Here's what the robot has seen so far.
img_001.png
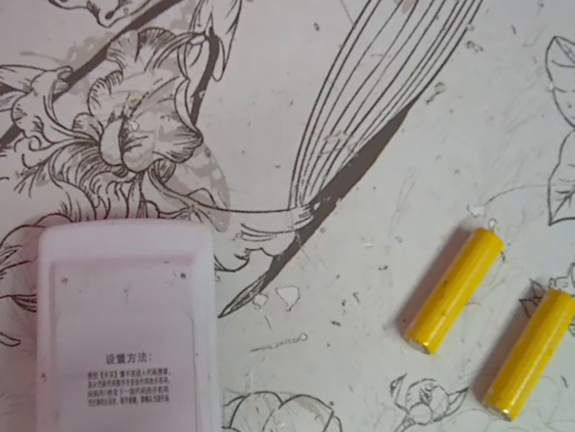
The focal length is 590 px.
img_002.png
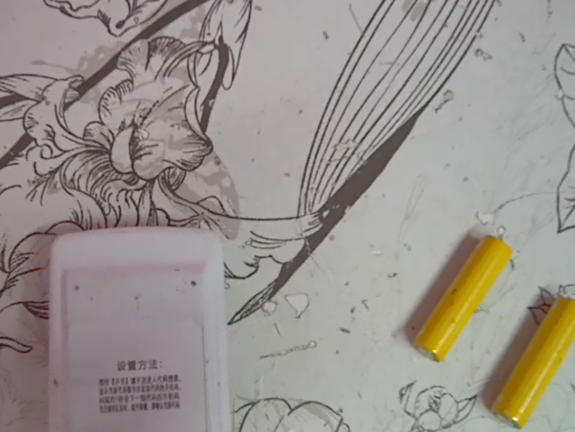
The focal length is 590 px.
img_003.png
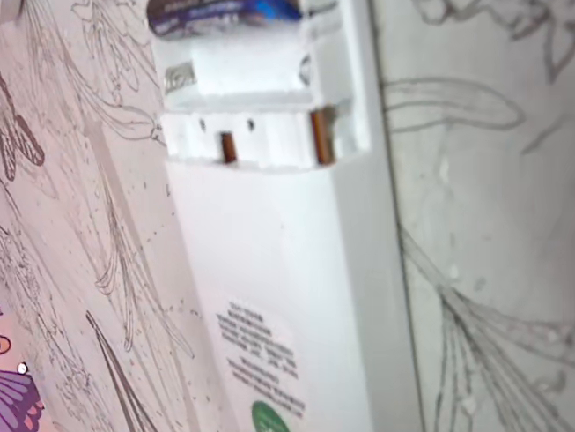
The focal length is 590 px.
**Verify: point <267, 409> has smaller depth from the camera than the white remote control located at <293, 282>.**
No.

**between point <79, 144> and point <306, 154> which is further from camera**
Point <79, 144>.

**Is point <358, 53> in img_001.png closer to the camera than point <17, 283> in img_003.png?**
Yes.

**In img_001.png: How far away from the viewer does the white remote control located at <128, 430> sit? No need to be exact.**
Approx. 7 inches.

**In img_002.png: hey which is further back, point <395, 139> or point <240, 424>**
Point <395, 139>.

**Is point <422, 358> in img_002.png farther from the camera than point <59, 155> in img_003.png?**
No.

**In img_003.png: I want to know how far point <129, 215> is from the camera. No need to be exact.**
Approx. 8 inches.

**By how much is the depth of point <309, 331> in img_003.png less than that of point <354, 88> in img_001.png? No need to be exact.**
4 inches.

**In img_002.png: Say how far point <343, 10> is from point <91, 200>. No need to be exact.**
Approx. 4 inches.

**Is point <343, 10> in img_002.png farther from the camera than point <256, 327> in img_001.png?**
Yes.

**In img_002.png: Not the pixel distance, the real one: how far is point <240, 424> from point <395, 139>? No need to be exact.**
Approx. 4 inches.

